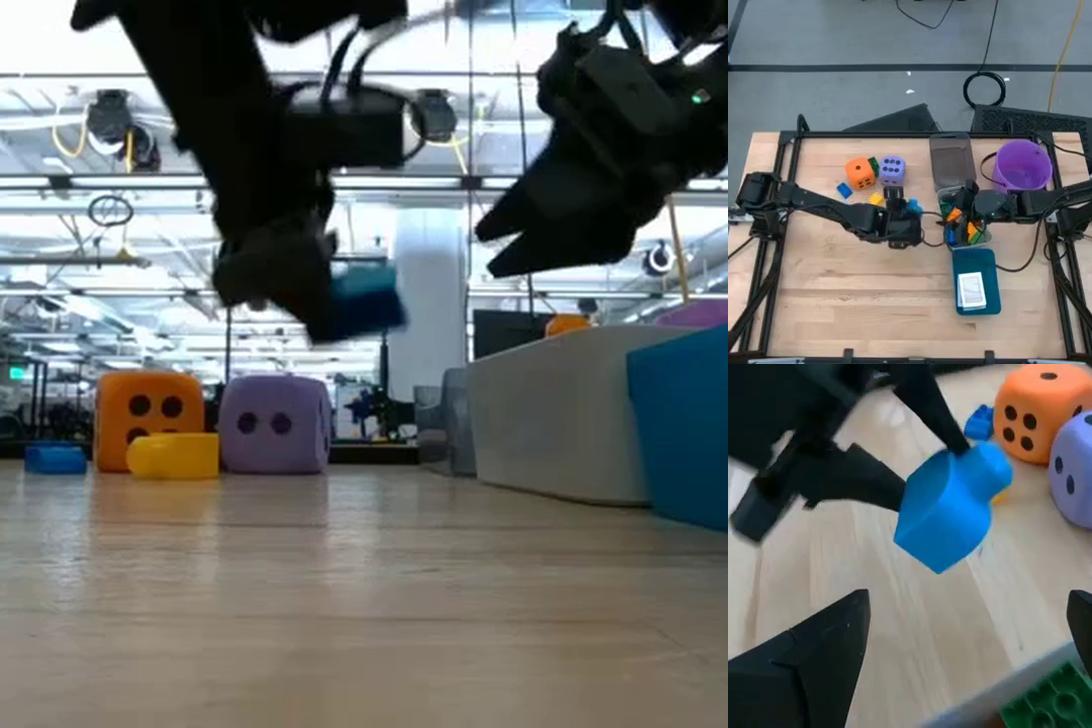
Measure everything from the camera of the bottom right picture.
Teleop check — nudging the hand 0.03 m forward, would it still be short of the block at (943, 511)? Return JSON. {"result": true}
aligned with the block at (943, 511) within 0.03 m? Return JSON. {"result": true}
